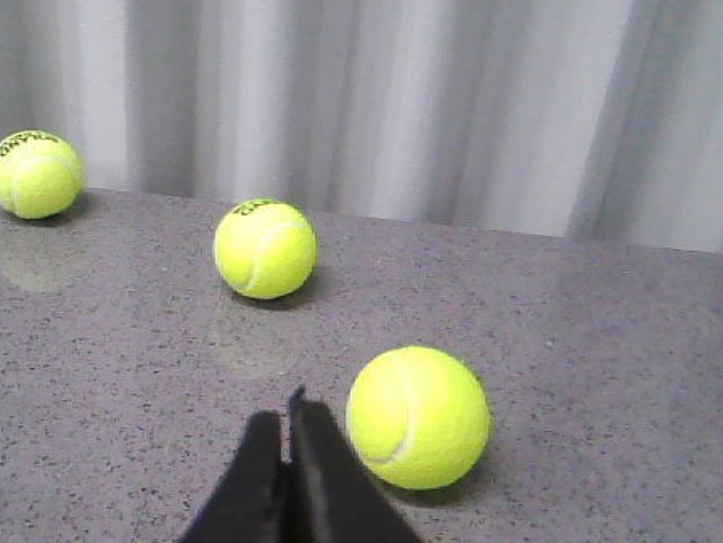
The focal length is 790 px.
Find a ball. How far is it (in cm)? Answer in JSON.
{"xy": [418, 420], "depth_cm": 35.4}
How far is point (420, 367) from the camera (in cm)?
36.7
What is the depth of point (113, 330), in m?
0.49
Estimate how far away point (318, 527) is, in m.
0.08
